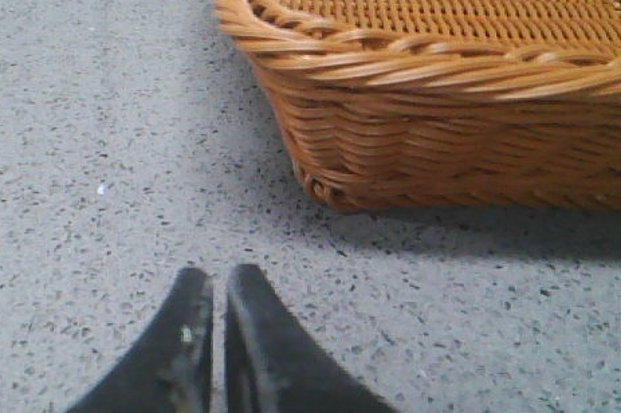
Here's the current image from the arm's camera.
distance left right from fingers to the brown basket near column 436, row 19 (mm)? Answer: Just about 106 millimeters right.
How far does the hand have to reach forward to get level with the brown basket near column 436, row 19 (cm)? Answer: The brown basket near column 436, row 19 is 21.6 centimeters ahead.
